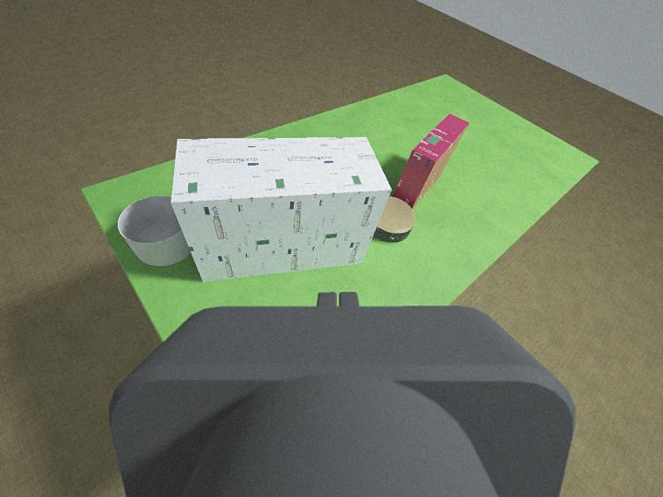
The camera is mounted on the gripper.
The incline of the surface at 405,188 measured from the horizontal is 90 degrees.
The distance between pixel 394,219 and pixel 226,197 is 11 in.
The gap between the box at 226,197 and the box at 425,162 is 4 in.
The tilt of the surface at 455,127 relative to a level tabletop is 0 degrees.
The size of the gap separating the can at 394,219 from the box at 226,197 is 1 in.
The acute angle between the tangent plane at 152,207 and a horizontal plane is 89 degrees.
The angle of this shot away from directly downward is 37 degrees.
